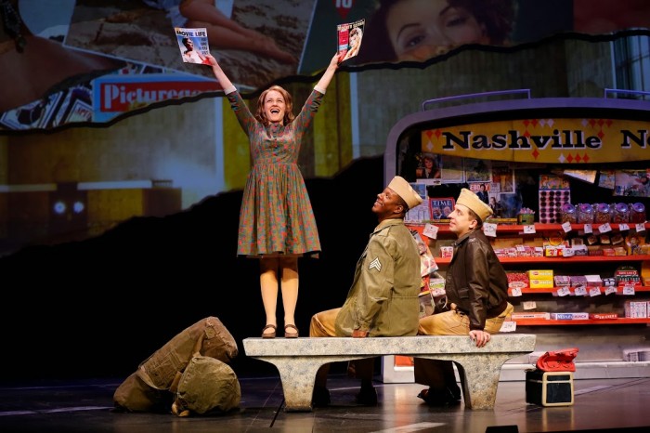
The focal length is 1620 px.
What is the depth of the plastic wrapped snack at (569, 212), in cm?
1325.8
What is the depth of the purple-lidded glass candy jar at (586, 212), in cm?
1324.3
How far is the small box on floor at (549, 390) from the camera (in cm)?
976.4
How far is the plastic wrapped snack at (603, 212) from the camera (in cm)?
1327.2
